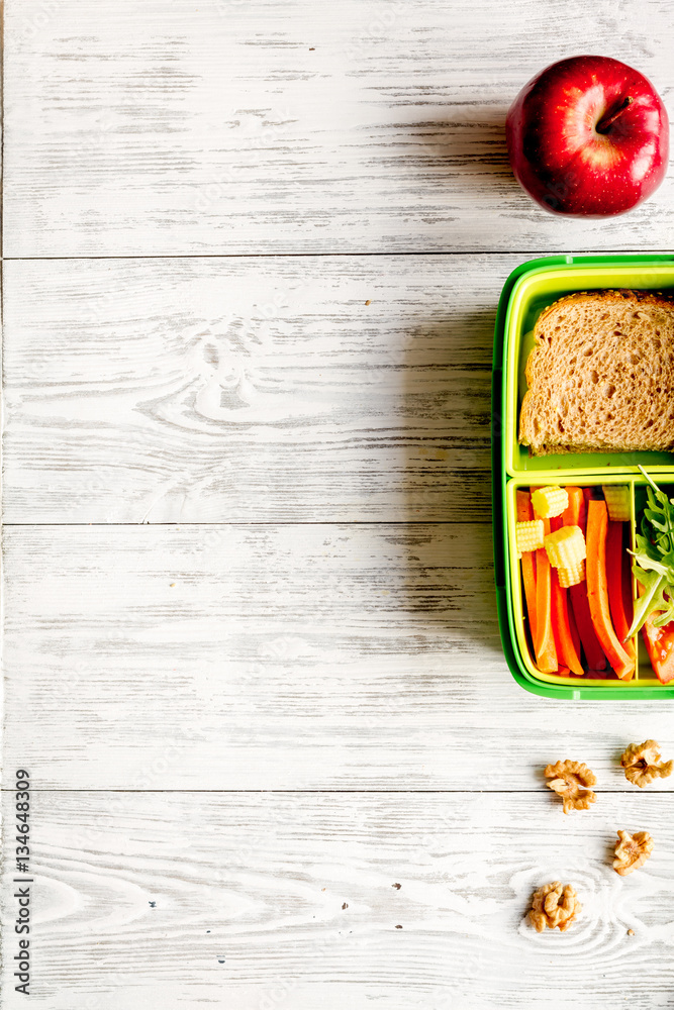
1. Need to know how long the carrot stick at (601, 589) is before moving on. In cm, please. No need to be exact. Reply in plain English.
Roughly 9 cm at its longest.
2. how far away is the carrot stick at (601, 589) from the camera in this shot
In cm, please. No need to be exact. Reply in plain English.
It's about 49 cm away.
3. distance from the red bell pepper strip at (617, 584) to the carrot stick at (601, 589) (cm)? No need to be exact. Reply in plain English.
They're about 1 cm apart.
